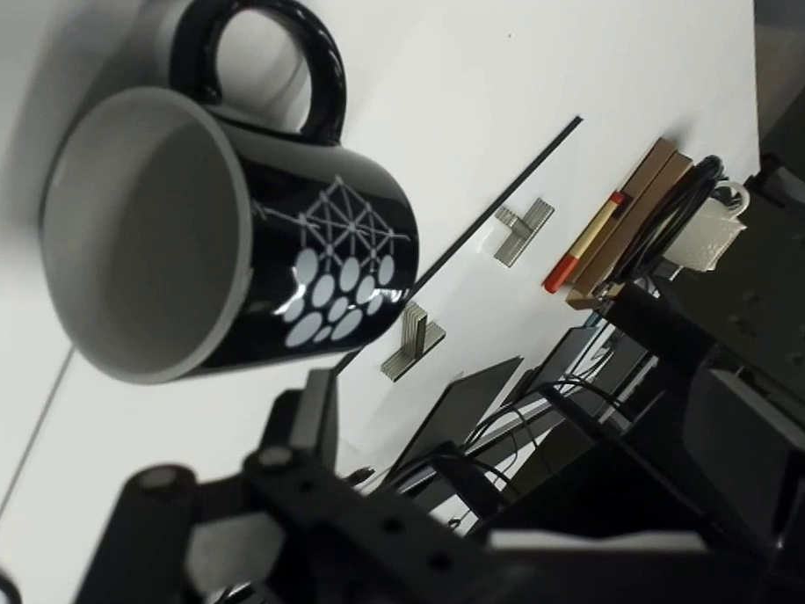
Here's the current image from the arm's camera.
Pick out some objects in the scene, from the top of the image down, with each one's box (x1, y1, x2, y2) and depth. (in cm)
1. black mug: [41, 0, 419, 383]; 23.2 cm
2. brown cardboard box: [567, 139, 675, 283]; 73.3 cm
3. brown cardboard box: [574, 152, 692, 295]; 77.4 cm
4. coiled black cable: [608, 156, 723, 283]; 79.8 cm
5. white cup: [664, 181, 751, 272]; 101.8 cm
6. red and yellow marker: [543, 192, 627, 294]; 75.4 cm
7. gray metal bracket: [494, 199, 555, 267]; 51.3 cm
8. gray metal bracket: [381, 302, 446, 382]; 49.2 cm

